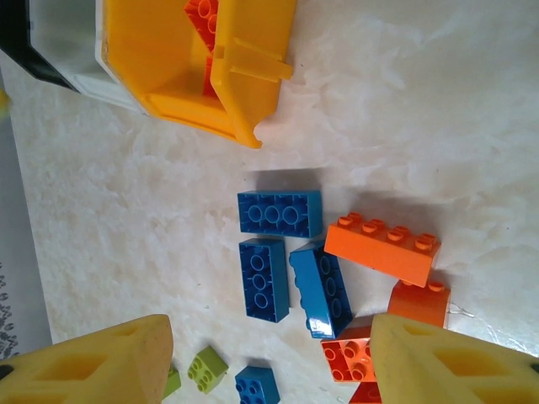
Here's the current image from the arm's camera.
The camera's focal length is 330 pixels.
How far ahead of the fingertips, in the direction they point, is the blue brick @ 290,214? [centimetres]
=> 14.9 centimetres
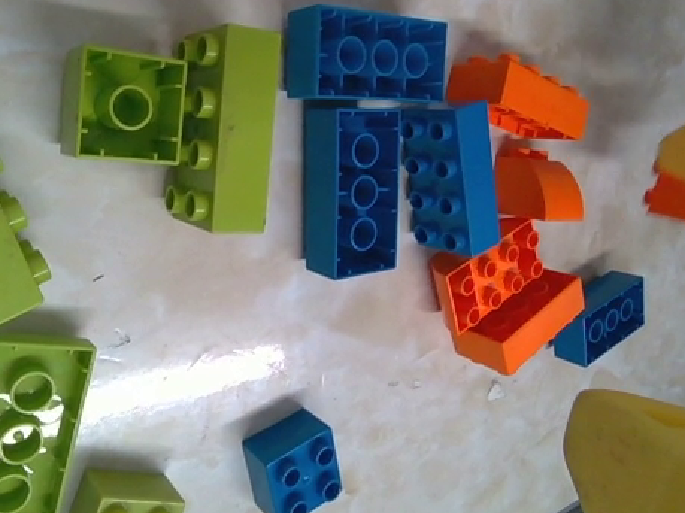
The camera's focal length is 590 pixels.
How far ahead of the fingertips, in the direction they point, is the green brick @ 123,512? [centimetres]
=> 5.5 centimetres
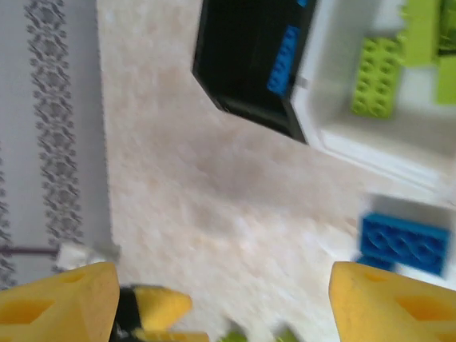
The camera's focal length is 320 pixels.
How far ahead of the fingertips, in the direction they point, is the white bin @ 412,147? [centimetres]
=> 14.8 centimetres
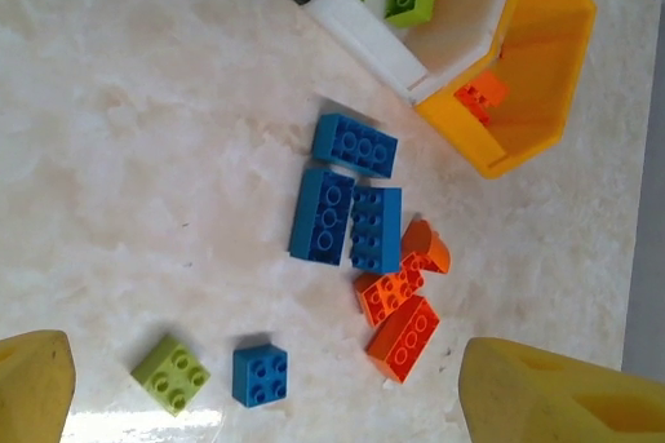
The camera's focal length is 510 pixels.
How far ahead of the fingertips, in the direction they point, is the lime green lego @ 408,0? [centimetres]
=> 34.3 centimetres
